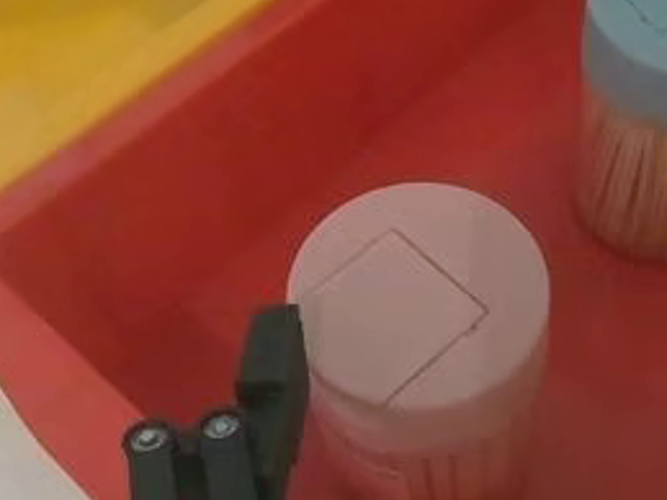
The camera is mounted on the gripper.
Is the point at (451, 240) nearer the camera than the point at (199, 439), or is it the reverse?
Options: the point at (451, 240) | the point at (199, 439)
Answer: the point at (199, 439)
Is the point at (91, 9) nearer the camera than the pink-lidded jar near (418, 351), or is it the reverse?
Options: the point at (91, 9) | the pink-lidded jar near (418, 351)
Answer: the pink-lidded jar near (418, 351)
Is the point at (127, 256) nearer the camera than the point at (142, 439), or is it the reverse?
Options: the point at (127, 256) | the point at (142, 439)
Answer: the point at (142, 439)
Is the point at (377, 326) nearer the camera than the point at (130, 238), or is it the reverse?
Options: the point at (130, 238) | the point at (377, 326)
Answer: the point at (377, 326)
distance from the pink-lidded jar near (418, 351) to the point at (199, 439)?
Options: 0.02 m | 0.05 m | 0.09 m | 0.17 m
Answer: 0.05 m
